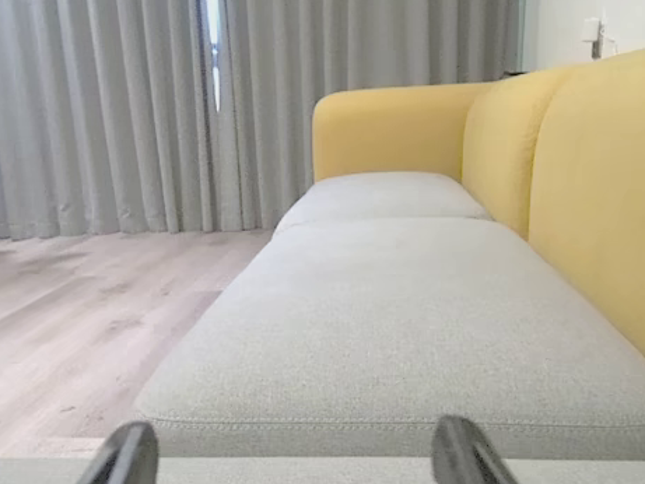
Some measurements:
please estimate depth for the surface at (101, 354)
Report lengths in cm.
~182.9 centimetres

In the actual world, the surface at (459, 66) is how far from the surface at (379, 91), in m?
~0.867 metres

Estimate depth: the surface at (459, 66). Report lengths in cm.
~358.9 centimetres

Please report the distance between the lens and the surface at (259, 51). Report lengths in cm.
~365.8 centimetres

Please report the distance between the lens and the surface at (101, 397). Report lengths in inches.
~60.0 inches

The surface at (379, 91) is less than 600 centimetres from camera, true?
yes

